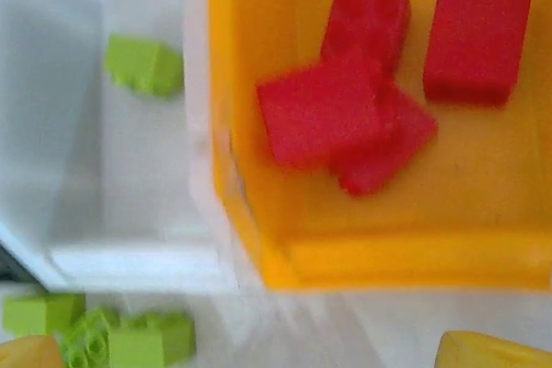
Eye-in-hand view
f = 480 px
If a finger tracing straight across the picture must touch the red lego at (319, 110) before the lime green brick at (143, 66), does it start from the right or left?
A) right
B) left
A)

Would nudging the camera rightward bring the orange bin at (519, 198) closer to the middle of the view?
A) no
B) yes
B)

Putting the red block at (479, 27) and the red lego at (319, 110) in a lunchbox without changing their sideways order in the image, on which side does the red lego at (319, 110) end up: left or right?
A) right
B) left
B)

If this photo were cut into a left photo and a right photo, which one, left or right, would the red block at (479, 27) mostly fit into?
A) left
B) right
B)

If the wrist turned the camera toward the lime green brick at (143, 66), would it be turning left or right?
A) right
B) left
B)

